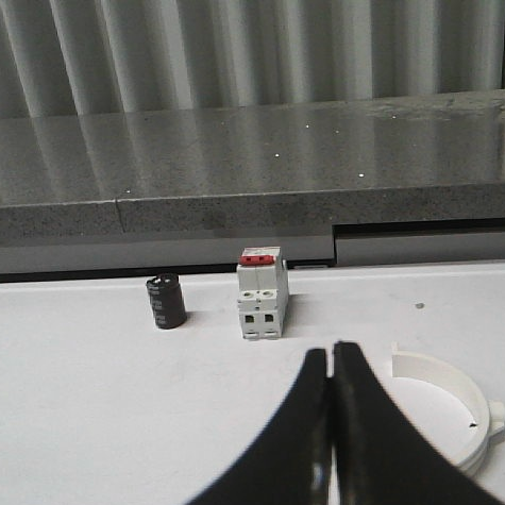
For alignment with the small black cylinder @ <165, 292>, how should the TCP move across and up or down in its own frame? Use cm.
left: 15.7 and down: 14.4
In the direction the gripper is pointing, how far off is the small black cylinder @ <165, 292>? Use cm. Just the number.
34.1
